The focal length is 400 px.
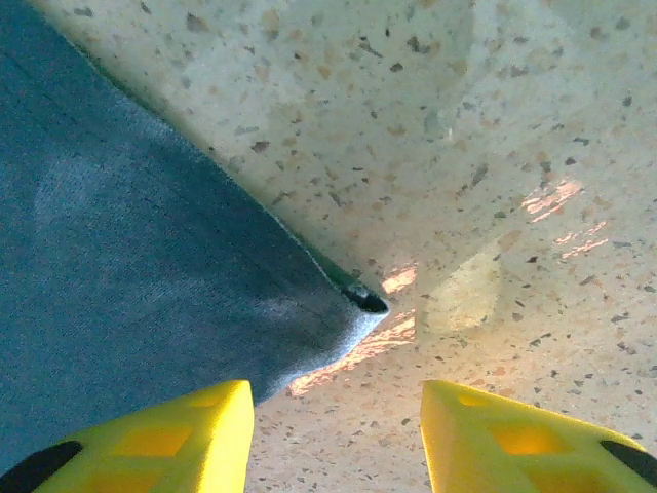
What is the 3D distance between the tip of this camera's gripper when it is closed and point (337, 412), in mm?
29

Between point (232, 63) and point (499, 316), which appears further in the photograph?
point (499, 316)

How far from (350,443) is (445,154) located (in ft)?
0.306

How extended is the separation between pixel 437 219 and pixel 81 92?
0.248ft

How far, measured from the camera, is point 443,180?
0.081m

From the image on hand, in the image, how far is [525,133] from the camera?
0.075m

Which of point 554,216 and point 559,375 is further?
point 559,375

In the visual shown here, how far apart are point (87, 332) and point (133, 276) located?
0.027 metres

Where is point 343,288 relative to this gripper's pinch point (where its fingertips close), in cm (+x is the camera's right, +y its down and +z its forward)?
(0.2, -2.6, 0.2)

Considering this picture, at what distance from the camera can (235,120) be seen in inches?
3.14

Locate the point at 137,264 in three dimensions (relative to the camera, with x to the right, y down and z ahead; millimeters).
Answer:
(-45, 3, 94)

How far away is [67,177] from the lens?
3.36 inches

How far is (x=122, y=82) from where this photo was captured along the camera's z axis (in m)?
0.079

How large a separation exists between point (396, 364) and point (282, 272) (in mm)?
41

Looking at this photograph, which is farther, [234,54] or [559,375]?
[559,375]

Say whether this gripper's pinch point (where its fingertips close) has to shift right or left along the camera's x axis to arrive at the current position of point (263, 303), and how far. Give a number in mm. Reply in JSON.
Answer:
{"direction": "left", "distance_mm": 17}

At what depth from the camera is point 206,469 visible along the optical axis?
6.4 cm

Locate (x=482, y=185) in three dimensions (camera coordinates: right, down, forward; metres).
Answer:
(0.031, -0.013, 0.081)

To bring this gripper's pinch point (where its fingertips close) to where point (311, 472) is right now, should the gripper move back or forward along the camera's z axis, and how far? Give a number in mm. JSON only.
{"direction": "forward", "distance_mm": 43}

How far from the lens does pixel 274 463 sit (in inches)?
5.33

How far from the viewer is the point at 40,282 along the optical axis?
10.1 cm

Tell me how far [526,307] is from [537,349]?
1.4 cm

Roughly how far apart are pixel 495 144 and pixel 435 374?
6.2 centimetres

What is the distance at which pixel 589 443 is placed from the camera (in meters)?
0.062

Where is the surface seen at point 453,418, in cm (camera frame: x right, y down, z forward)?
(2.2, 3.0, 7.1)
